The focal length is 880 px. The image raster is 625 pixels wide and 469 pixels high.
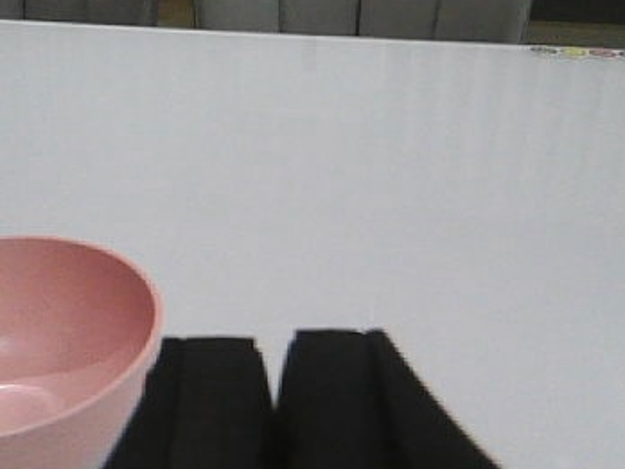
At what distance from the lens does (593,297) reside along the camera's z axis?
0.495 meters

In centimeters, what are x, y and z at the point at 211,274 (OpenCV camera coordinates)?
(-5.6, 2.2, 49.1)

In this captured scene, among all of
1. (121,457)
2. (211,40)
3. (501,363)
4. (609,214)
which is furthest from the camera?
(211,40)

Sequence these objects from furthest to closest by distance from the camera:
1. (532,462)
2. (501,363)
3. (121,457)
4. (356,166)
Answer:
1. (356,166)
2. (501,363)
3. (532,462)
4. (121,457)

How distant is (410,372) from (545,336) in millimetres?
372

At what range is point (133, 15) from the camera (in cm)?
124.5

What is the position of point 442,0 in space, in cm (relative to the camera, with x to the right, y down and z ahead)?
(18.4, -33.0, 124.2)

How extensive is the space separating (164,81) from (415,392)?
0.691 meters

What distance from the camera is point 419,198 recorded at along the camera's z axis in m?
0.585

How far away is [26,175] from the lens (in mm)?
585

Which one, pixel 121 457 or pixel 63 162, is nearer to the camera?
pixel 121 457

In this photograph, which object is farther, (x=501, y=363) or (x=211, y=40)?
(x=211, y=40)

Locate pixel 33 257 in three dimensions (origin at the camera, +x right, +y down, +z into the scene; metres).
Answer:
(-0.127, 0.011, 0.399)

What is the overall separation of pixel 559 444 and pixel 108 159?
36.2 centimetres

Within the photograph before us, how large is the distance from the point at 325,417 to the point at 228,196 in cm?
48.4

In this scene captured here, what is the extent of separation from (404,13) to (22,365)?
0.993 metres

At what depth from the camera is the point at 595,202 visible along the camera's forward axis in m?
0.596

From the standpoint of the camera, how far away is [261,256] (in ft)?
1.671

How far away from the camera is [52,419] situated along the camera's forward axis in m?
0.305

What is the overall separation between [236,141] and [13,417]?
32.8 cm

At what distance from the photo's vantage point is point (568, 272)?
0.516 metres

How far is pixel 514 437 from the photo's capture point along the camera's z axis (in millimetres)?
393

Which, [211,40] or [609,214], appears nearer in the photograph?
[609,214]
